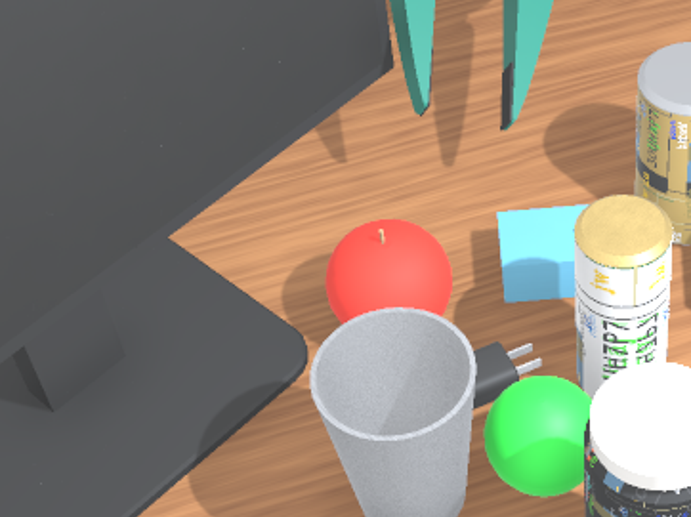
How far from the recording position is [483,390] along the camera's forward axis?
884 millimetres

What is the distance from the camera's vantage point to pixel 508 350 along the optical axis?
924 millimetres

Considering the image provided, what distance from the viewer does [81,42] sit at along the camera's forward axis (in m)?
0.781

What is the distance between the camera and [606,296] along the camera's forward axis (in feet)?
2.652

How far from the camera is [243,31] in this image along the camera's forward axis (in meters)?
0.863

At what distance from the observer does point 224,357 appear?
0.936 meters

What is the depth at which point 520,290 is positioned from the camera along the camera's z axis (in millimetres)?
941
